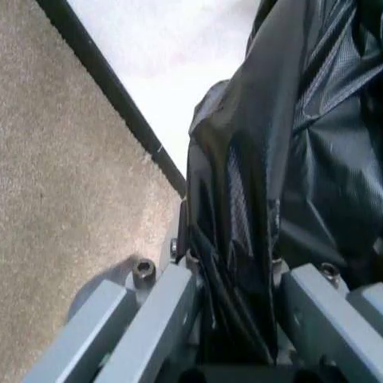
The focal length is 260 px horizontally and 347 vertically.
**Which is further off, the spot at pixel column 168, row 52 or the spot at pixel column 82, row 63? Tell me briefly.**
The spot at pixel column 82, row 63 sits farther back.

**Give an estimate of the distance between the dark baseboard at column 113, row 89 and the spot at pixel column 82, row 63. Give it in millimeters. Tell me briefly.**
Approximately 64 mm.

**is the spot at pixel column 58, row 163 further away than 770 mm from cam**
No.

